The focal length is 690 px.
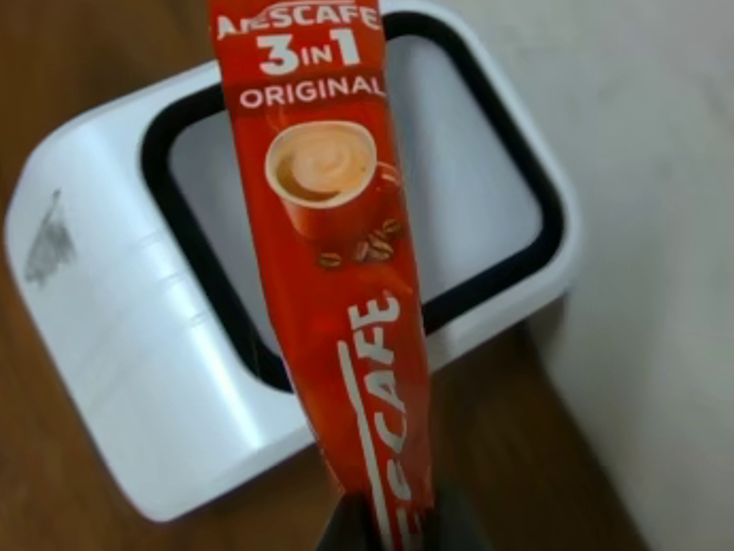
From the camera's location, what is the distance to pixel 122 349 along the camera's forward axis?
0.492 ft

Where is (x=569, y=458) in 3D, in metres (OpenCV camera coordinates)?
(0.074, 0.067, 0.249)

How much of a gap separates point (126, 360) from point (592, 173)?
0.480 ft

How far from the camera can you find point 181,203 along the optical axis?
0.498 ft

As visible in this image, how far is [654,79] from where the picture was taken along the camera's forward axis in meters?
0.189

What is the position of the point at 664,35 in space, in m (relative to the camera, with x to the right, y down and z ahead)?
(0.079, -0.064, 0.183)

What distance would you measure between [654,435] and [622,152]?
0.313 ft

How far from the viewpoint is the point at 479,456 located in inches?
9.24

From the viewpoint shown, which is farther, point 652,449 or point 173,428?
point 652,449

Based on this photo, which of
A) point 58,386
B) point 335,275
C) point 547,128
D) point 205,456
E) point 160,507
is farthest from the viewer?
point 547,128

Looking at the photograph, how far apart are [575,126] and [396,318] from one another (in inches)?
5.57

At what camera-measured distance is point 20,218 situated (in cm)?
17.3

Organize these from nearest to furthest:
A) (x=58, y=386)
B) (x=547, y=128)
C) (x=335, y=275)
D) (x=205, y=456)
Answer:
(x=335, y=275), (x=205, y=456), (x=58, y=386), (x=547, y=128)

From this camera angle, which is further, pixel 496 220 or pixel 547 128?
pixel 547 128

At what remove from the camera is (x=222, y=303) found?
0.147 metres

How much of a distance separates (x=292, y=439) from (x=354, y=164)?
63 mm

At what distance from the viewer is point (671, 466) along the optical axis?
0.225 meters

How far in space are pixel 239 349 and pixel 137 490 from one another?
0.175ft

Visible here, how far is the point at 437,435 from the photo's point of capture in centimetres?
23.1

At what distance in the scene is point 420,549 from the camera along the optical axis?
3.34 inches

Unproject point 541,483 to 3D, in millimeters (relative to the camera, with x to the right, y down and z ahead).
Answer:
(62, 74, 240)

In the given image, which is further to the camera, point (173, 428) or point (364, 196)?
point (173, 428)

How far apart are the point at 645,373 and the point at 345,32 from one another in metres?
0.160
